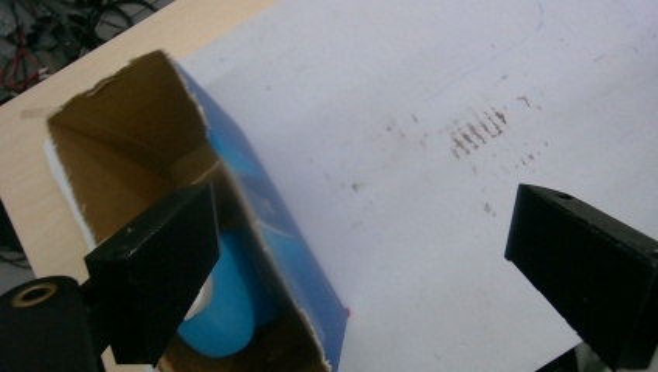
the surface at x=177, y=168 depth (from camera): 38.6 centimeters
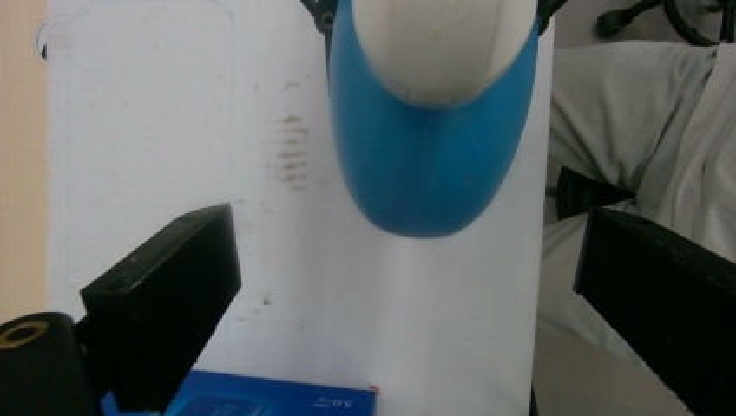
the bottle located at x=426, y=163 depth (from camera): 9.0 centimeters
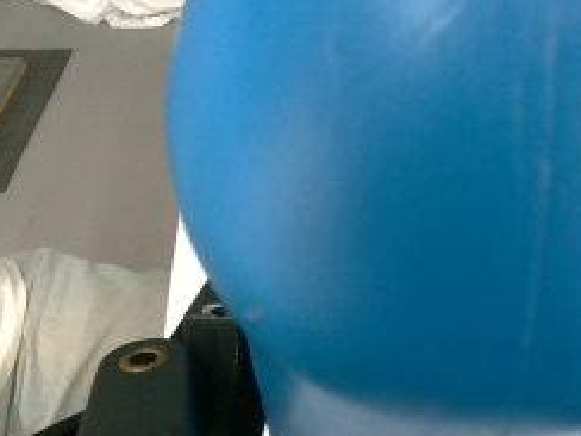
the blue shoulder located at x=496, y=179 depth (from camera): 4.1 centimeters
